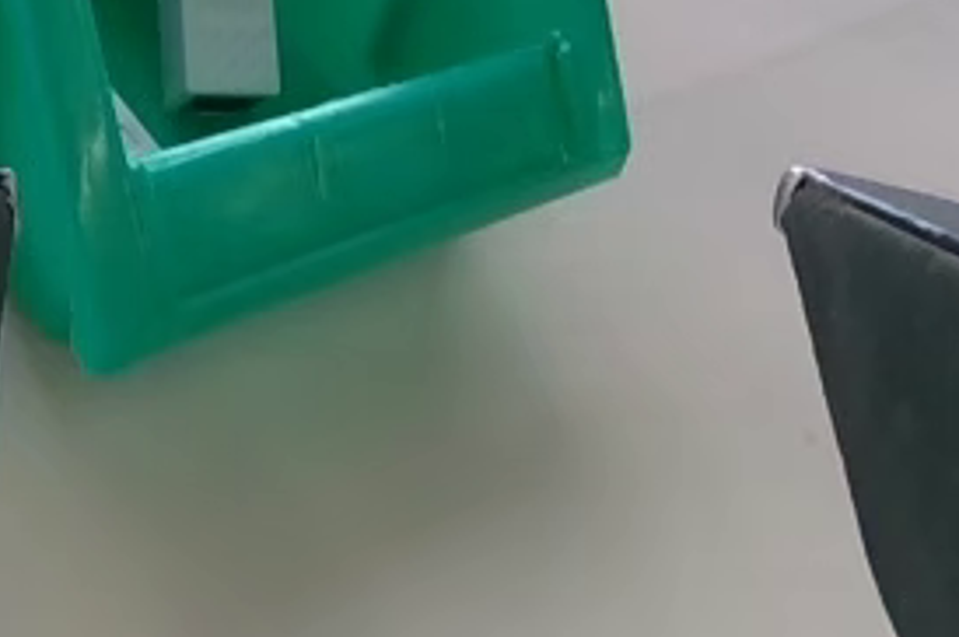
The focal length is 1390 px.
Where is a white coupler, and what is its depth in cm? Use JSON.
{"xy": [215, 15], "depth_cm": 27.8}
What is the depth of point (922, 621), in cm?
8.5
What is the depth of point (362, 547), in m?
0.223
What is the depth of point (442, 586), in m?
0.222
